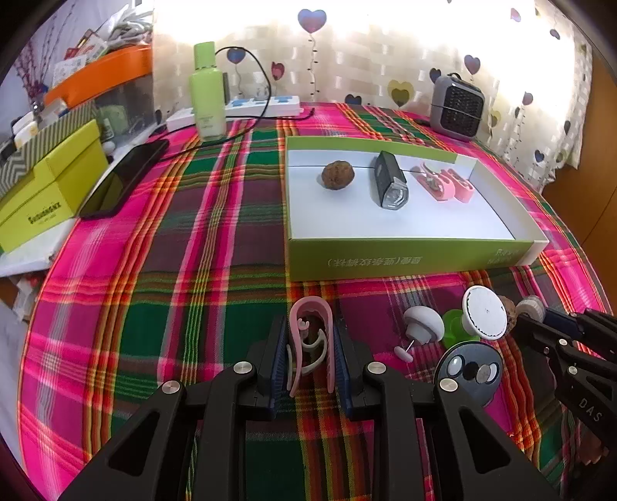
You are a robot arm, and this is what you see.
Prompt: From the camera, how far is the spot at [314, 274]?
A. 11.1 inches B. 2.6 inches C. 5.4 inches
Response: C

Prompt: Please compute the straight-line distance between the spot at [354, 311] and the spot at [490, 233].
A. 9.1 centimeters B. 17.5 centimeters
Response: B

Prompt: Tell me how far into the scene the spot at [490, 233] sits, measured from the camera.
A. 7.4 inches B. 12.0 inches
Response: A

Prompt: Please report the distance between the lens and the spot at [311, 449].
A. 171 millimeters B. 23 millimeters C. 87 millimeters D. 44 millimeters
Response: C

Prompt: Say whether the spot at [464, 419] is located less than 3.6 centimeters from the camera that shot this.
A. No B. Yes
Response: A

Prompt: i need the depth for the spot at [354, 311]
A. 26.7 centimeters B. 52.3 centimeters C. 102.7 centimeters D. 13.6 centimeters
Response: D

